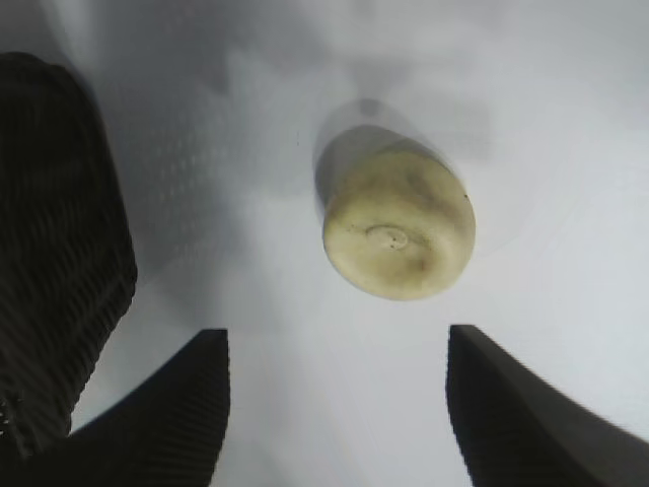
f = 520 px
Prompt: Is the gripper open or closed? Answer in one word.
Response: Open

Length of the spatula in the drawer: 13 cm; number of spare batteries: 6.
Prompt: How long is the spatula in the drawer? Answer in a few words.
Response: 13 cm

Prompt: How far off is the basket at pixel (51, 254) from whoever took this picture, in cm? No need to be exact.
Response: 20 centimetres

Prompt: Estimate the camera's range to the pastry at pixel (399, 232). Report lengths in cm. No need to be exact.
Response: 19 centimetres

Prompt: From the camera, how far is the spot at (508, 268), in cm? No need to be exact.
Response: 22 centimetres

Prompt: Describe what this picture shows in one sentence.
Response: A round, pale yellow item that looks like a bun or pastry sits on a white surface, with a dark woven basket at the left and two dark gripper fingers at the bottom.

